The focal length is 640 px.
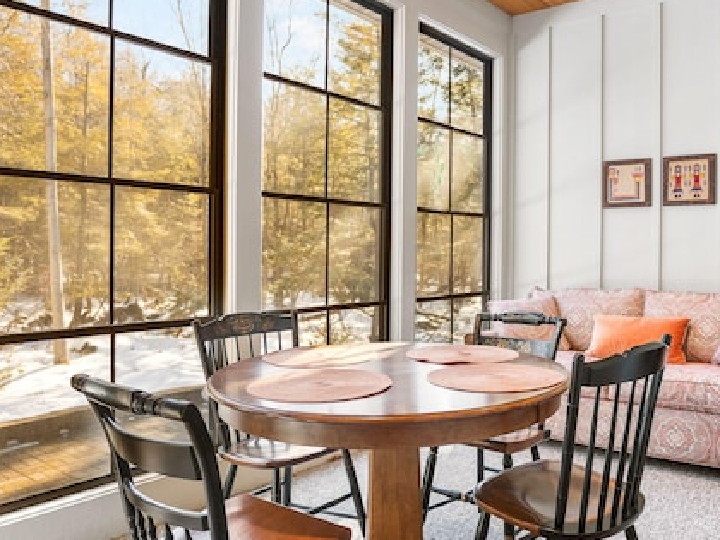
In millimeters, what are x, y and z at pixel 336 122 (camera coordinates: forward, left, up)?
(3554, 121, 814)

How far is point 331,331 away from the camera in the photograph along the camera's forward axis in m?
3.55

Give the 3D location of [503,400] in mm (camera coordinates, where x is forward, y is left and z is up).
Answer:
(1620, -366, -332)

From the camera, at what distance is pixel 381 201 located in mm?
3870

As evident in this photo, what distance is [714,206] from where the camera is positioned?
3942mm

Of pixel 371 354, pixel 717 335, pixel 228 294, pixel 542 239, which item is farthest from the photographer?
pixel 542 239

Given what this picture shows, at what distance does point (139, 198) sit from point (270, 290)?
2.59 feet

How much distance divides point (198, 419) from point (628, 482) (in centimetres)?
115

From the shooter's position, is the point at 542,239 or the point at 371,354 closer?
the point at 371,354

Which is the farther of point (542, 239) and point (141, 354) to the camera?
point (542, 239)

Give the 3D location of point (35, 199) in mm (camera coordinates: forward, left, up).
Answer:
(2444, 1156, 256)

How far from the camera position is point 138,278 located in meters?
2.73

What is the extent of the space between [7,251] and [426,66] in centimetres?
279

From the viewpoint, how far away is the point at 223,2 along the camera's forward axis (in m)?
2.97

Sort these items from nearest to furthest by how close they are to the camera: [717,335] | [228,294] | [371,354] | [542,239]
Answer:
[371,354]
[228,294]
[717,335]
[542,239]

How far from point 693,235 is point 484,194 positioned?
1.52 m

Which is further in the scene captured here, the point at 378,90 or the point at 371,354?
the point at 378,90

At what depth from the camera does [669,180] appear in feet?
13.5

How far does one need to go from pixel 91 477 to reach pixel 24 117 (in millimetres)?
1381

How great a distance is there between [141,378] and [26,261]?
2.13 ft

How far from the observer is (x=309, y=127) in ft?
11.2

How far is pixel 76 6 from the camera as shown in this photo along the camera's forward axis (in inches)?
98.9

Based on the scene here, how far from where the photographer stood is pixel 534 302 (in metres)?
4.10
